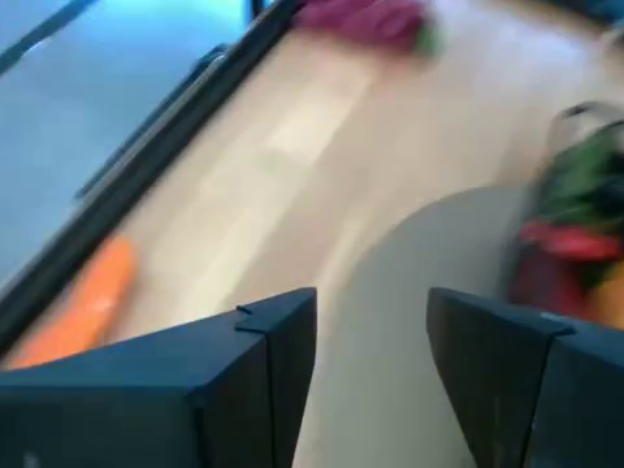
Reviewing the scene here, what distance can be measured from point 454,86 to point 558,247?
0.739 feet

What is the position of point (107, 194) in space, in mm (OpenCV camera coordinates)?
(-151, -29, 319)

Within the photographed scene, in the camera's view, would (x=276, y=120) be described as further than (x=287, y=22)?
No

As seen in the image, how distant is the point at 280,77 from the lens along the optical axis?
15.96 inches

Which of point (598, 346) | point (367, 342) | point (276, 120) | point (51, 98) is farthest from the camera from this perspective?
point (51, 98)

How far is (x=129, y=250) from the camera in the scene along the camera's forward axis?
0.951 feet

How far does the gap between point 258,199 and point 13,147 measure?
1346mm

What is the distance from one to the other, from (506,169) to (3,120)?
1.575m

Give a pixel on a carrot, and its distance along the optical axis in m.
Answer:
(81,312), 0.267 m

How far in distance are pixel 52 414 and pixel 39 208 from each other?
1414 mm

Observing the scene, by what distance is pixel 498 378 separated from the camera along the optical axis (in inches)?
2.78

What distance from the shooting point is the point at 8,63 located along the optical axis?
151.1 cm

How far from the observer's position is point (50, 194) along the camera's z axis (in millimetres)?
1261

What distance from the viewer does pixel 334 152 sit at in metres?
0.368

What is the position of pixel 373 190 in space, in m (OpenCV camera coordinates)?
(0.052, -0.036, 0.352)

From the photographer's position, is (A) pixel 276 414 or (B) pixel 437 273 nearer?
(A) pixel 276 414

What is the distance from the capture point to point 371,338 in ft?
0.955

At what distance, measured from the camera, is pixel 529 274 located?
257 mm
